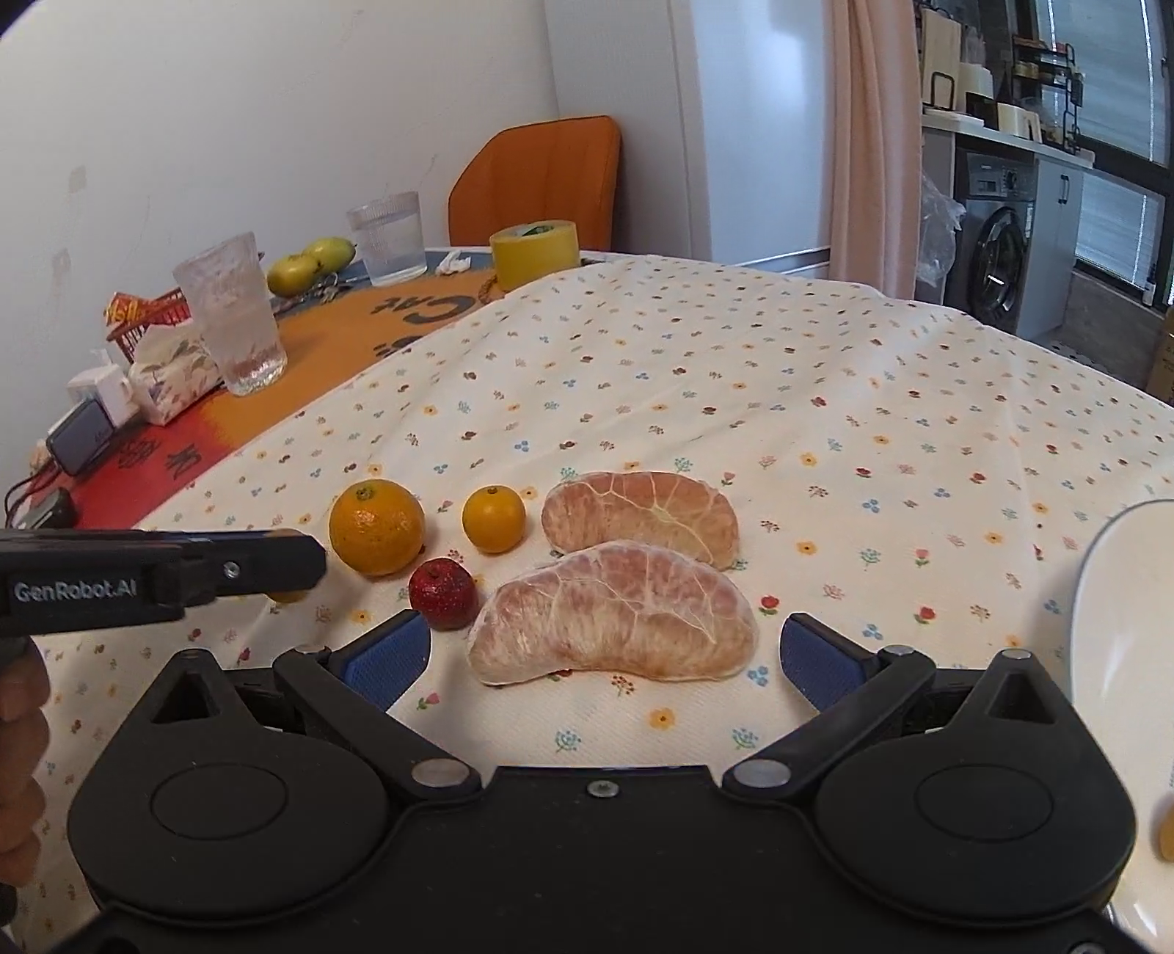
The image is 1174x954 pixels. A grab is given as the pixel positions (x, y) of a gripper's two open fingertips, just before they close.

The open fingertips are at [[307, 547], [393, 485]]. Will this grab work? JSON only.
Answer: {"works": false, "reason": "misses"}

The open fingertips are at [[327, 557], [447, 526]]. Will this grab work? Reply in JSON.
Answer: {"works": true}

